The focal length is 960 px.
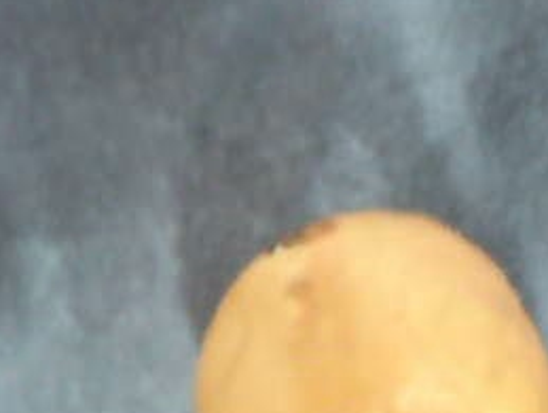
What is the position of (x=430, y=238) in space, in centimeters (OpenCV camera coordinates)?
(2.3, 0.5, 13.9)

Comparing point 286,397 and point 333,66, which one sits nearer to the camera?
point 286,397

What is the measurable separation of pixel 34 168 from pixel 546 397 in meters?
0.097

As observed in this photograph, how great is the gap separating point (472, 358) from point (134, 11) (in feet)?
0.299

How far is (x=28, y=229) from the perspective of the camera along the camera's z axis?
17.5cm

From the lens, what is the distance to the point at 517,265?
0.192 m

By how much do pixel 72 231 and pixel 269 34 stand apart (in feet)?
0.170

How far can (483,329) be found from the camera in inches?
5.27

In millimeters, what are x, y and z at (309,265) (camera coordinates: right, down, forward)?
(5, 9, 140)

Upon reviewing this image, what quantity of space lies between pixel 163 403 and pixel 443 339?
6.6 centimetres

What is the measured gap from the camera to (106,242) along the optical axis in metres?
0.177

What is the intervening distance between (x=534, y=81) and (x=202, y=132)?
68mm

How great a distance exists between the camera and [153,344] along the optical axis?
0.178 meters

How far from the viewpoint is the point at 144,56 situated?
0.180 meters

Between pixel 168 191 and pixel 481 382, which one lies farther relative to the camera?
pixel 168 191

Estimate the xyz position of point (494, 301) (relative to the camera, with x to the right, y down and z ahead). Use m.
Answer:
(0.032, 0.014, 0.137)

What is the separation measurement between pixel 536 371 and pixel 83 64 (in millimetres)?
97

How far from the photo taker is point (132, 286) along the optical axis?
178 millimetres

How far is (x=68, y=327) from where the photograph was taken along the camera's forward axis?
0.175 meters

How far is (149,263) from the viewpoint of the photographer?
0.586 feet
